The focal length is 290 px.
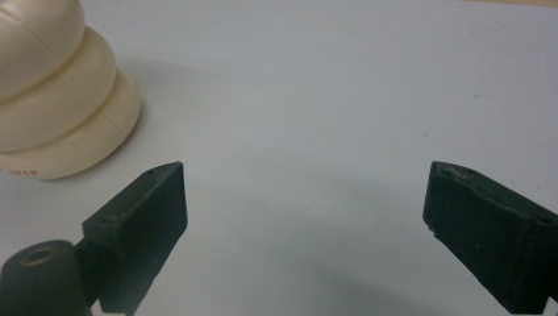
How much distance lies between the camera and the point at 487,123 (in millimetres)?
180

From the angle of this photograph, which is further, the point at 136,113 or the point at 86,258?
the point at 136,113

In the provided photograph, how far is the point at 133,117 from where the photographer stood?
0.666 feet

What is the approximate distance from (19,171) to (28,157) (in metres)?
0.018

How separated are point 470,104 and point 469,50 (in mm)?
62

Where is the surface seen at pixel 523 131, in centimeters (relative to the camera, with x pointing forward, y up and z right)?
(17.3, 1.6, 14.9)

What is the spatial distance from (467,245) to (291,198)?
100 mm

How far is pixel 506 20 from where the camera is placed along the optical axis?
9.39 inches

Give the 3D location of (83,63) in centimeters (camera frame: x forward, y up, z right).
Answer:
(16.2, 5.3, -11.1)

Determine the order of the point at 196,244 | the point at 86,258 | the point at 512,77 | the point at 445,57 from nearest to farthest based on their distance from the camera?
the point at 86,258 < the point at 196,244 < the point at 512,77 < the point at 445,57

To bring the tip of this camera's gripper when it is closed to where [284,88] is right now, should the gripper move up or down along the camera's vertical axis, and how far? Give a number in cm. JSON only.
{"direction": "up", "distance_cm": 6.0}

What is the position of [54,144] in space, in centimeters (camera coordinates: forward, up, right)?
(16.8, 0.8, -13.3)

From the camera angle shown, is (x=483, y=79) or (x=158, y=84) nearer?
(x=483, y=79)

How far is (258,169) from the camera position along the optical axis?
181mm

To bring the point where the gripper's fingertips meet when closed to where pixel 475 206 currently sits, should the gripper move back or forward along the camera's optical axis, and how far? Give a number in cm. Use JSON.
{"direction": "back", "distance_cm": 3.9}

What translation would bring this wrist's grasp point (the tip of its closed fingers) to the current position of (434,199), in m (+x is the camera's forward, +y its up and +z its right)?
(-0.025, -0.006, 0.039)

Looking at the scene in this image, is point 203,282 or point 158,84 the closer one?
point 203,282

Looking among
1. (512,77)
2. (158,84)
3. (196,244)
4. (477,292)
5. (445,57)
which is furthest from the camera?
(158,84)

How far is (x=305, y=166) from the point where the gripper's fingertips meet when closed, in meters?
0.066

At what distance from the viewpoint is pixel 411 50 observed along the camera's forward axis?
0.758 ft

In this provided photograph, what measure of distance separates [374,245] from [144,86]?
221mm

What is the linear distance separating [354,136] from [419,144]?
3.9 centimetres

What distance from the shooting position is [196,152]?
196 millimetres

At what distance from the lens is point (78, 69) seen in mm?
160

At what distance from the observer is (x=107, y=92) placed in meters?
0.178

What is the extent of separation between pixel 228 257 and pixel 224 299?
2.0 centimetres

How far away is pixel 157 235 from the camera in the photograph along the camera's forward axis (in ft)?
0.250
